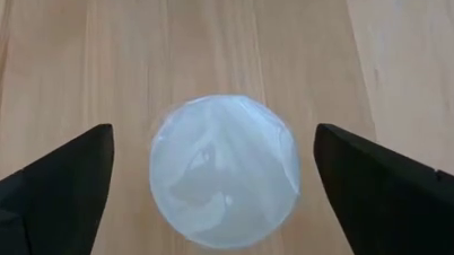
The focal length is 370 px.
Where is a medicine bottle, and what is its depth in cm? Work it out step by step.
Position in the image: (224, 169)
Opposite edges: (224, 95), (224, 248)
Apparent size = 248 − 95 = 153 px
Actual size ≈ 4.3 cm
Distance from the camera = focal length × actual size / apparent size = 370 × 4.3 / 153 = 10.4 cm
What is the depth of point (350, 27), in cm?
18.2
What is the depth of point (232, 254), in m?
0.157
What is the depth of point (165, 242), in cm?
16.2
